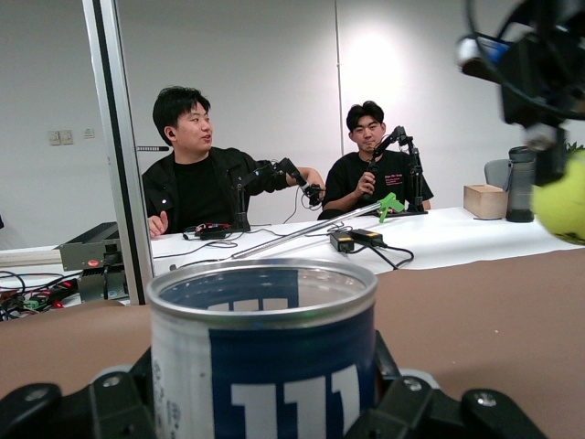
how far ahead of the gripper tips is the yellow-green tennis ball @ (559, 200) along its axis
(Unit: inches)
6.4
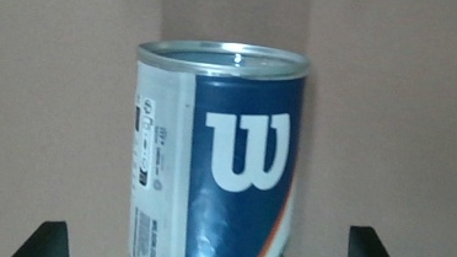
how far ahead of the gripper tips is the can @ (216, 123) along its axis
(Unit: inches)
0.6
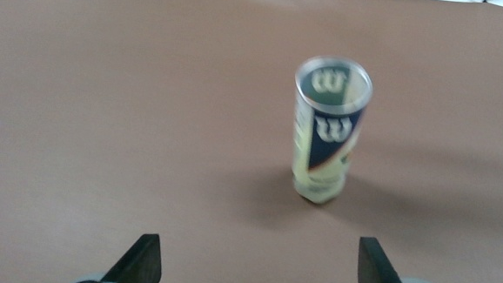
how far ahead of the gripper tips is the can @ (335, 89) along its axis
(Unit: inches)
9.1
